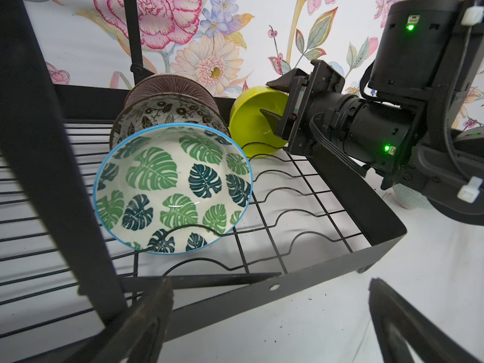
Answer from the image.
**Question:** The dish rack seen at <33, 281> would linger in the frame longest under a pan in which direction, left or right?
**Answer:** Left.

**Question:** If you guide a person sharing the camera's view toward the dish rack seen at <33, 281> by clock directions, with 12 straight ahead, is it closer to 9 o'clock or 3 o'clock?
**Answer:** 9 o'clock.

